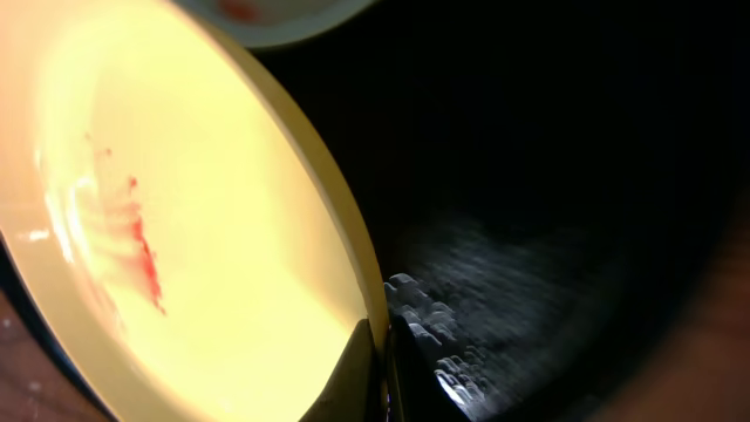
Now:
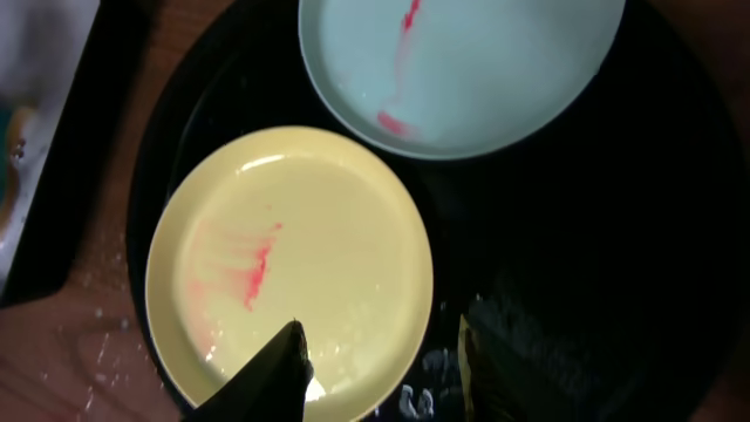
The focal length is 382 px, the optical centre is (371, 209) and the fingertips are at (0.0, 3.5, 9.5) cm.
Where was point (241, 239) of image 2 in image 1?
[109, 212]
